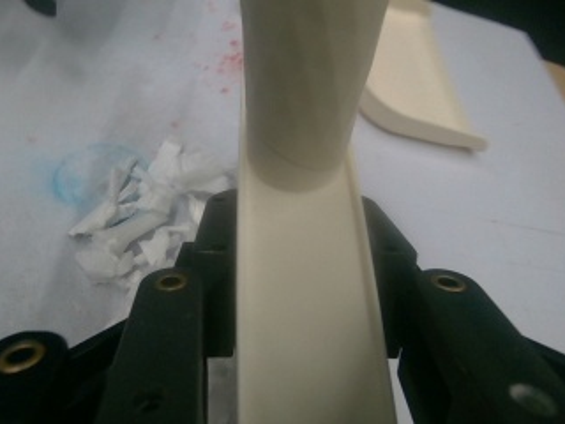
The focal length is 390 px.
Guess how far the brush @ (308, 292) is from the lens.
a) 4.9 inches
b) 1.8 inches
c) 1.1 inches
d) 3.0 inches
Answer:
d) 3.0 inches
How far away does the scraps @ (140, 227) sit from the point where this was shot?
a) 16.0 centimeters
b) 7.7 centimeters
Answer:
a) 16.0 centimeters
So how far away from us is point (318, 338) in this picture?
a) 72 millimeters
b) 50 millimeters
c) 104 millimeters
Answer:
a) 72 millimeters
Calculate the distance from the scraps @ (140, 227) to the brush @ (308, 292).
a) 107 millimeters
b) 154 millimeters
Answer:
a) 107 millimeters
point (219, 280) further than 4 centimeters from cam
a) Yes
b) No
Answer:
a) Yes
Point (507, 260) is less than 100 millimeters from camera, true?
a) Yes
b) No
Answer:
b) No
